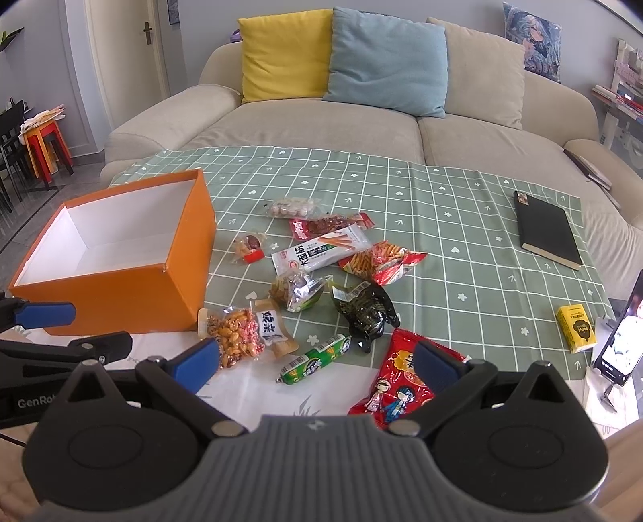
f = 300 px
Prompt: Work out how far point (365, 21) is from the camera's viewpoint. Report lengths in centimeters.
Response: 80 cm

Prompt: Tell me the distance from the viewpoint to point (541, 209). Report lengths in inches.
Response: 20 in

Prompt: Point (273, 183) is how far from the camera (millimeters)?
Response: 596 mm

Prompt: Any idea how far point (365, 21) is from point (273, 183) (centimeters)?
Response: 80 cm

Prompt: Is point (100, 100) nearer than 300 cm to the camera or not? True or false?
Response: true

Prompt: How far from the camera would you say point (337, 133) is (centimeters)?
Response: 76 cm

